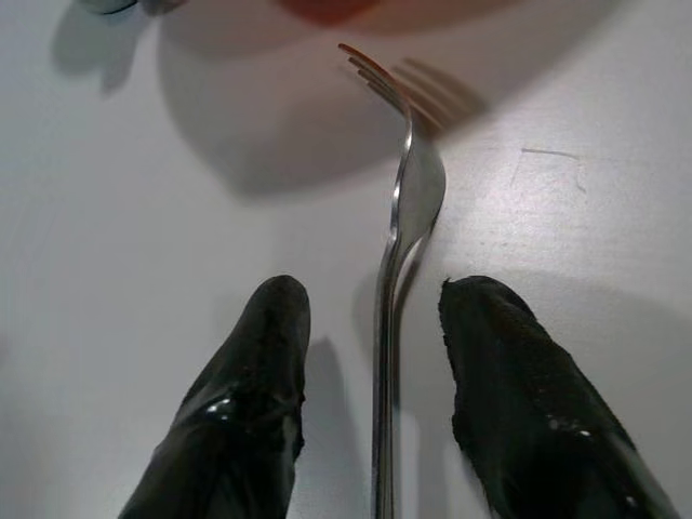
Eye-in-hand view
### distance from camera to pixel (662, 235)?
10.1 cm, roughly.

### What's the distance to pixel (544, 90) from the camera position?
The camera is 12.1 cm from pixel (544, 90).

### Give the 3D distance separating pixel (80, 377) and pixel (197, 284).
Around 5.2 cm.

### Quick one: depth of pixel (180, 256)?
Depth: 14.9 cm.

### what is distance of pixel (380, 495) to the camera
The depth is 10.1 cm.

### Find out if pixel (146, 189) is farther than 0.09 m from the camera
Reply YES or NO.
YES

